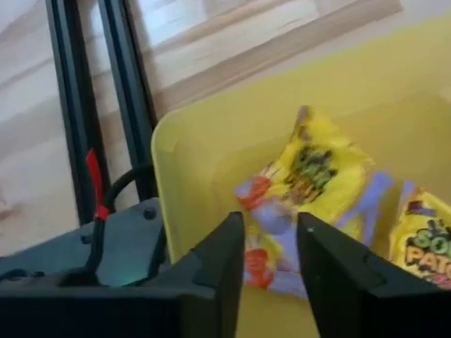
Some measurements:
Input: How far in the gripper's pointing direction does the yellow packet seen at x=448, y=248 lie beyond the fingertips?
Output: 4.1 cm
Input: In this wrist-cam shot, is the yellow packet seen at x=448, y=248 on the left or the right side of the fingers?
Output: right
